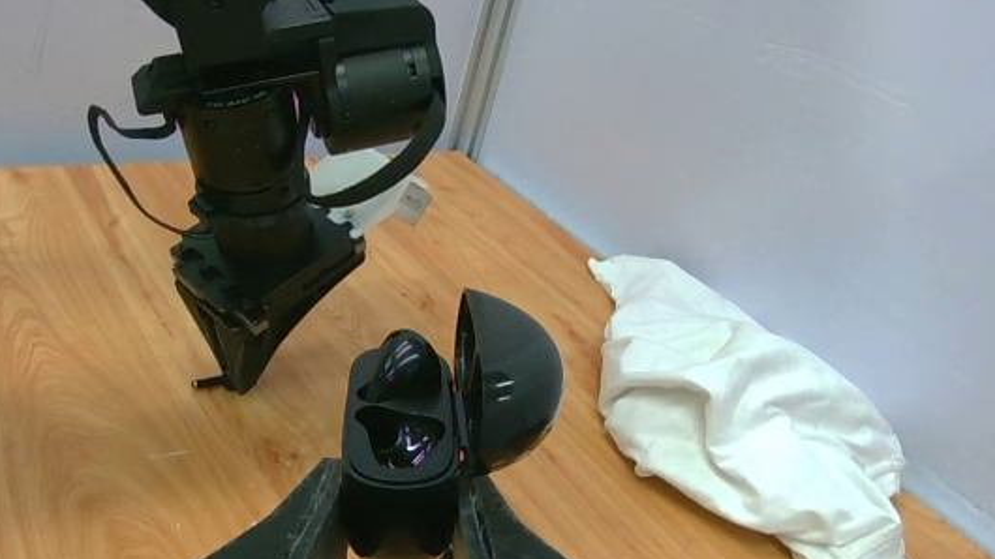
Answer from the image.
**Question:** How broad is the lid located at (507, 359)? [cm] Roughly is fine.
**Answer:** 2 centimeters

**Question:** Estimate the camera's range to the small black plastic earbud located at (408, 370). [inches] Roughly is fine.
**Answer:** 5 inches

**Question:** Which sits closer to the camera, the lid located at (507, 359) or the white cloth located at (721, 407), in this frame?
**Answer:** The lid

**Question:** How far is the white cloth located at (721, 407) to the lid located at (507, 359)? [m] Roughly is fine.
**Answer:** 0.40 meters

